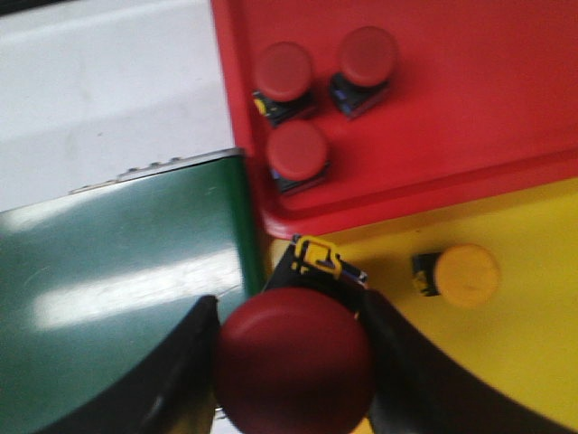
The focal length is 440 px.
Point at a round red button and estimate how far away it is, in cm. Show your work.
Position in the image: (284, 70)
Endpoints: (283, 42), (283, 101)
Size in the image = 101 - 42 = 59 px
Actual size ≈ 3.7 cm
Depth = focal length · actual size / size in the image = 440 · 3.7 / 59 = 27.6 cm
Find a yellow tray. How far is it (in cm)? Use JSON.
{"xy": [517, 341], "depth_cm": 32.9}
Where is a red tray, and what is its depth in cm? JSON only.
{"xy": [476, 121], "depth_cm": 34.6}
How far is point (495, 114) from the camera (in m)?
0.347
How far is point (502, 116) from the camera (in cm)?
34.6
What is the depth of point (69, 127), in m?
0.362
